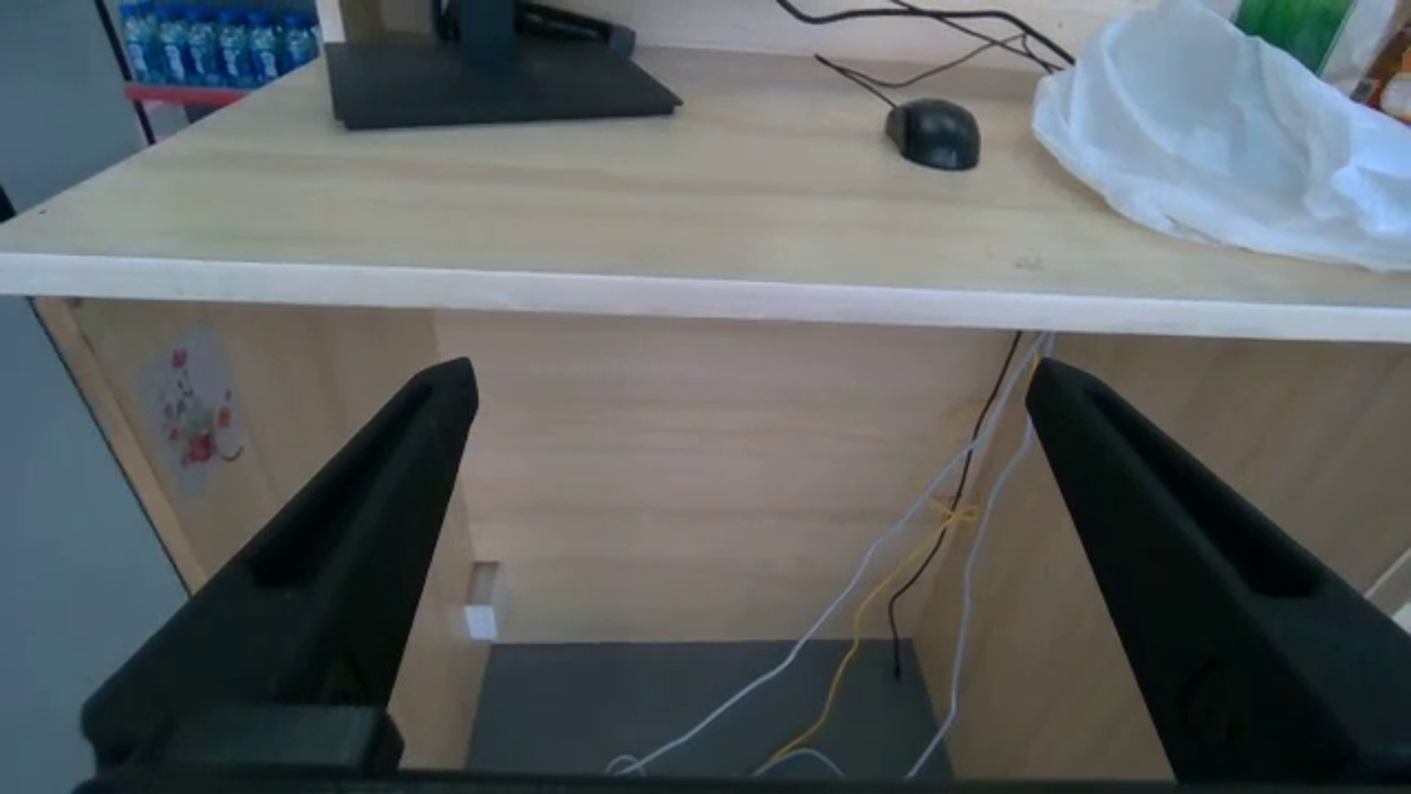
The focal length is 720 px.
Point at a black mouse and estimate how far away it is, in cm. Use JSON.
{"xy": [933, 133], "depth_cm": 45.7}
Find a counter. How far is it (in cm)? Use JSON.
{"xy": [662, 199], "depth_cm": 38.0}
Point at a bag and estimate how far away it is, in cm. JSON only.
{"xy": [1235, 122], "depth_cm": 36.3}
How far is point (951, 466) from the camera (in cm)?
101.0
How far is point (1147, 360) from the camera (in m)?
0.71
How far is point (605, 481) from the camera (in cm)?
102.1
